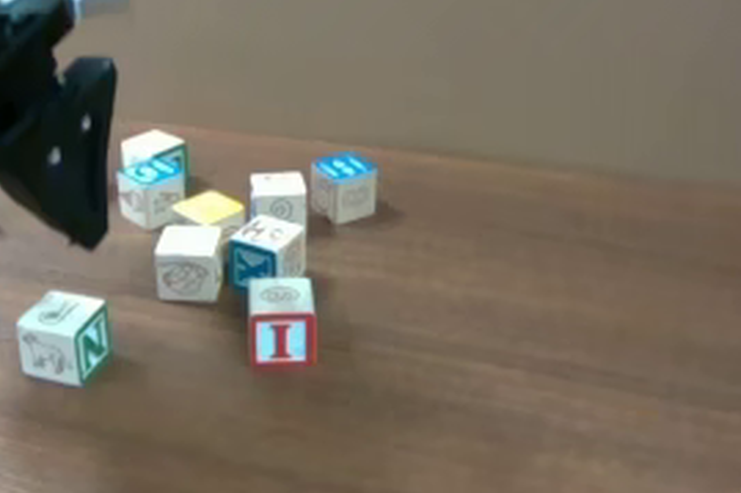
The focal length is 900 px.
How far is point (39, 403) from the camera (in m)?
0.39
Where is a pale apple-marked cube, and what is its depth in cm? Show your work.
Location: (191, 243)
Edge pixels: (190, 227), (190, 301)
Apparent span = 301 - 227 = 74 px
Physical span ≈ 3.8 cm
Depth = focal length * physical span / apparent span = 900 * 3.8 / 74 = 46.2 cm
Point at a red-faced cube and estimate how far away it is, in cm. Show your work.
Location: (285, 312)
Edge pixels: (282, 279), (282, 367)
Apparent span = 367 - 279 = 88 px
Physical span ≈ 4.0 cm
Depth = focal length * physical span / apparent span = 900 * 4.0 / 88 = 40.9 cm
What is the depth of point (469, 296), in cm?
46.7
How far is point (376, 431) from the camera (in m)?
0.37
